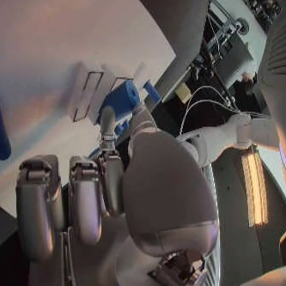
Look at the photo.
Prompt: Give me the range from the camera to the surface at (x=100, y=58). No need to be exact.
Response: Looks like 0.10 m.

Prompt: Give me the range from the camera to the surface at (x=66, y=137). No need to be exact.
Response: Looks like 0.14 m.

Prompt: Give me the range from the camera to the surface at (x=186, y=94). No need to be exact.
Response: Looks like 1.85 m.

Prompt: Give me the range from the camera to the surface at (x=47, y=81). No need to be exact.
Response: Looks like 0.07 m.

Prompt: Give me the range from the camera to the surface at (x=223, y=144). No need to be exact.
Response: Looks like 0.38 m.

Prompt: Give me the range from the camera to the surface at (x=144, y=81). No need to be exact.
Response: Looks like 0.23 m.

